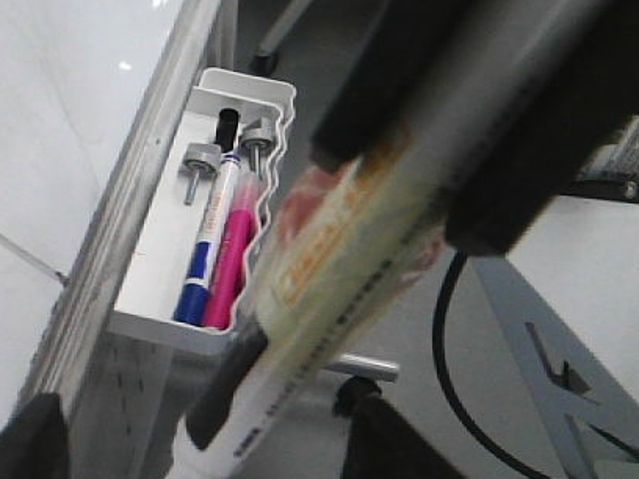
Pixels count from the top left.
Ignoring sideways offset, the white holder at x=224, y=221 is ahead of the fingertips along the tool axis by 38 cm.
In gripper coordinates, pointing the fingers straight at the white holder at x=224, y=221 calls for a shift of 2 cm right and 10 cm down.
